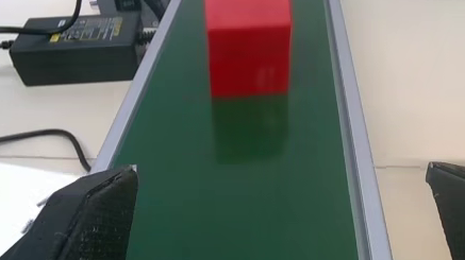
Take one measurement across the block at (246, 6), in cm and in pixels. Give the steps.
Real size ≈ 3.2 cm
Opposite edges: (205, 8), (290, 4)
Apparent size = √((290 - 205)² + (8 - 4)²) = 85 px
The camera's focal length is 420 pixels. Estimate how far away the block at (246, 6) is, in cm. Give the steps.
Distance from the camera = focal length · real size / apparent size = 420 · 3.2 / 85 = 15.8 cm
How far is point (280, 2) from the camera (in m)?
0.157
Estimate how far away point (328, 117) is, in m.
0.159
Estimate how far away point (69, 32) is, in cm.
31.5
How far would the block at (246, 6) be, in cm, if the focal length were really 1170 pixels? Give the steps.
Distance from the camera = focal length · real size / apparent size = 1170 · 3.2 / 85 = 44.0 cm
